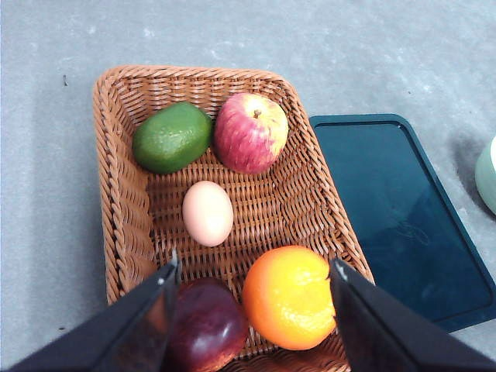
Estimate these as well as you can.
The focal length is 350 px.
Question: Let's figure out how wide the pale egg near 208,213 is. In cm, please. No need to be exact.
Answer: Maybe 4 cm.

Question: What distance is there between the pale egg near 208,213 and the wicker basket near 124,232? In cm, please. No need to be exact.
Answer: It comes to 7 cm.

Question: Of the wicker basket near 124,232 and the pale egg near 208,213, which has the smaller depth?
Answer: The wicker basket.

